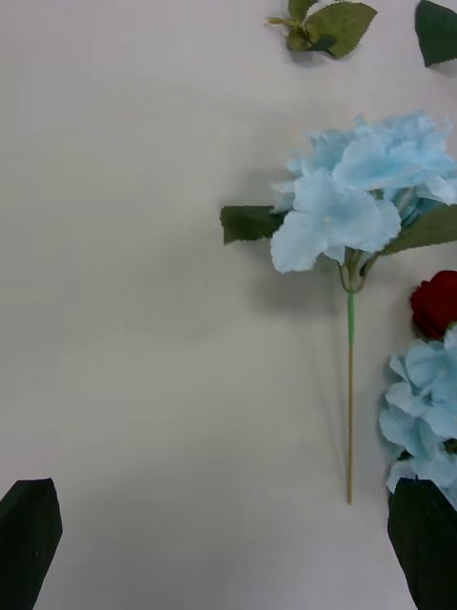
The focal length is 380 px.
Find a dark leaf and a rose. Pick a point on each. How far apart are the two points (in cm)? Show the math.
Dark leaf: pixel (237, 223), depth ≈ 26.9 cm
Rose: pixel (433, 306), depth ≈ 34.2 cm
Gap across the image ≈ 19.2 cm
Depth gap = 34.2 - 26.9 = 7.3 cm
Total distance = √(gap across the image² + depth gap²) = √(19.2² + 7.3²) = 20.5 cm
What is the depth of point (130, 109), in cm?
23.7
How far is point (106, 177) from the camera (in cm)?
22.5
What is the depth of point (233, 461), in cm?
24.8
